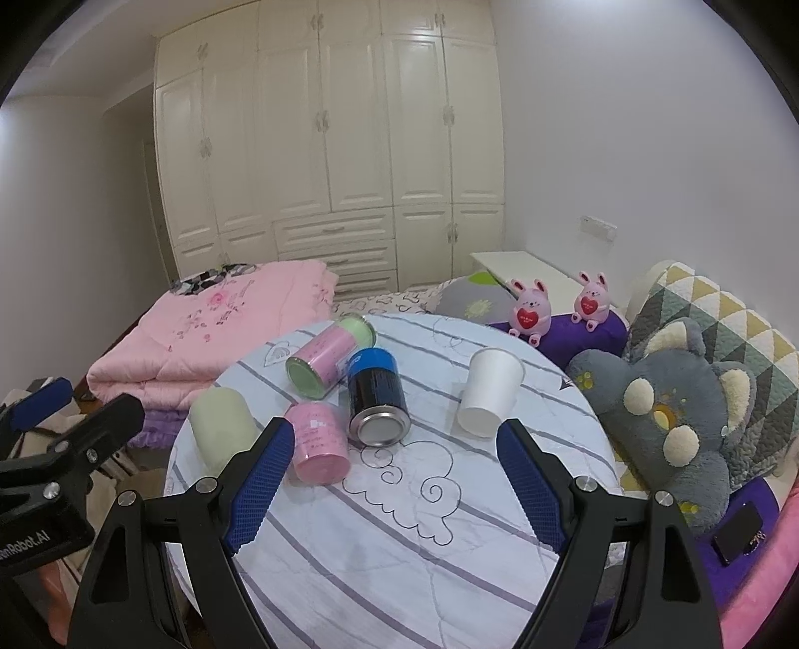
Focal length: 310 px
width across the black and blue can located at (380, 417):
5.8 cm
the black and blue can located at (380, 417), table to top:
5.7 cm
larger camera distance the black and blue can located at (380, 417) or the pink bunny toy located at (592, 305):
the pink bunny toy
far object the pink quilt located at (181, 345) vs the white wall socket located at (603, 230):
the white wall socket
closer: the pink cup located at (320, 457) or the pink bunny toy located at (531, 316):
the pink cup
